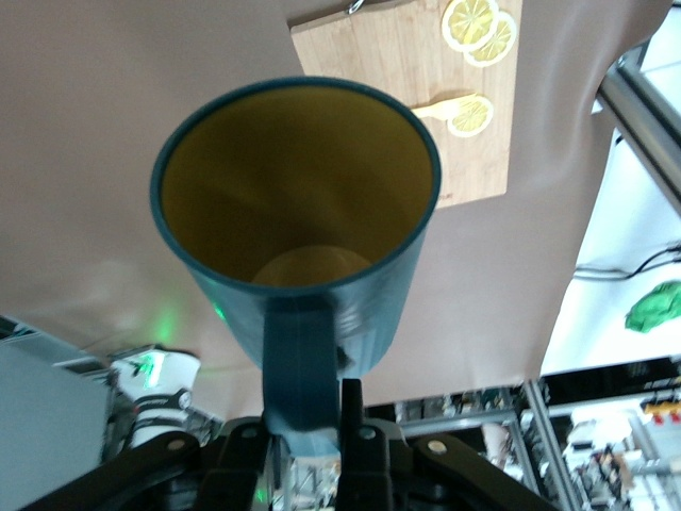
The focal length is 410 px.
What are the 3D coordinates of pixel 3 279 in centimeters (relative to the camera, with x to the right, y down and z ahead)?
(-62.7, 3.6, 75.4)

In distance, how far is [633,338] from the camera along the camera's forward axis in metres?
1.22

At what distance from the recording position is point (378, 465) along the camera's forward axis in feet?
0.32

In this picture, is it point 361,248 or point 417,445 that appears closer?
point 417,445

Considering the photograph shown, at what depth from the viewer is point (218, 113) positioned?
13.3 centimetres

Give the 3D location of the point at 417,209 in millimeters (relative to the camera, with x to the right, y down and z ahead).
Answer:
(24, -17, 135)

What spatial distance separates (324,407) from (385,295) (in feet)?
0.11

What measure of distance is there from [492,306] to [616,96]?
0.59m

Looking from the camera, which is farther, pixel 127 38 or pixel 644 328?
pixel 644 328

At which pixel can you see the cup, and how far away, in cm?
(298, 191), 17.3 cm

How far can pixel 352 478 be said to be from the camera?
0.298 ft

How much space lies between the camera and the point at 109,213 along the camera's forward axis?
64.0cm

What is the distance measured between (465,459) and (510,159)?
1.882 feet

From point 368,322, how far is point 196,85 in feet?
1.50

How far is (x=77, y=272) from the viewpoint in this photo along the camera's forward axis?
75.4 cm

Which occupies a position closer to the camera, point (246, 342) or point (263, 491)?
point (263, 491)

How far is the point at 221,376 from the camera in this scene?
48.19 inches

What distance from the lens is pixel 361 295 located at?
0.11 meters
